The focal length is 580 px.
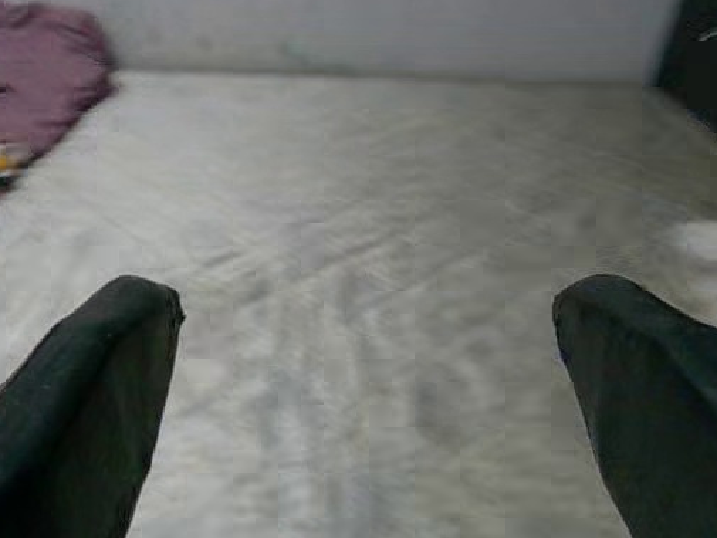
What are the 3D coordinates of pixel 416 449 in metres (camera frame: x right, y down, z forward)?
(0.052, 0.163, 0.531)

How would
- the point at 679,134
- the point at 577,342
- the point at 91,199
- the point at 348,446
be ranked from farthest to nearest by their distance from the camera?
1. the point at 679,134
2. the point at 91,199
3. the point at 348,446
4. the point at 577,342

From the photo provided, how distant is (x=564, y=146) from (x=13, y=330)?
3.023ft

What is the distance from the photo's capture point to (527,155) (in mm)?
1029

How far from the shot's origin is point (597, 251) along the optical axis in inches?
31.74

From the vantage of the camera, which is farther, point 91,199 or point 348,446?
point 91,199

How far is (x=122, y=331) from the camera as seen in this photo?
0.08m

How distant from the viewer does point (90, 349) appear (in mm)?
71

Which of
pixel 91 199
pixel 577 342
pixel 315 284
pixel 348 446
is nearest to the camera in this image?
pixel 577 342

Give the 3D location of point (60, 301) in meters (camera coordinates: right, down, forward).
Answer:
(-0.354, 0.039, 0.669)

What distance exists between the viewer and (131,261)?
0.73 metres

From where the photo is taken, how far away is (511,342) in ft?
2.14

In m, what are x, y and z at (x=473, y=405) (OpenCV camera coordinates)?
(0.112, 0.133, 0.577)

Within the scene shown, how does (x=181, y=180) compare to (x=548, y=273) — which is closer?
(x=548, y=273)

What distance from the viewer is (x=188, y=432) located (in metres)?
0.53

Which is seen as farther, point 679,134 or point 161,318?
point 679,134

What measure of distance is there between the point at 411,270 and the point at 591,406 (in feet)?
2.14

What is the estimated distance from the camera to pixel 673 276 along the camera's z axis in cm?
77.1

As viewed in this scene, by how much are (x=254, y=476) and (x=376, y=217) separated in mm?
443

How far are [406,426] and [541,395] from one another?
14.6cm

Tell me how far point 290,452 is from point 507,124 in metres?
0.84

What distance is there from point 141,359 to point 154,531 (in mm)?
439

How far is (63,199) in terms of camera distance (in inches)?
33.63
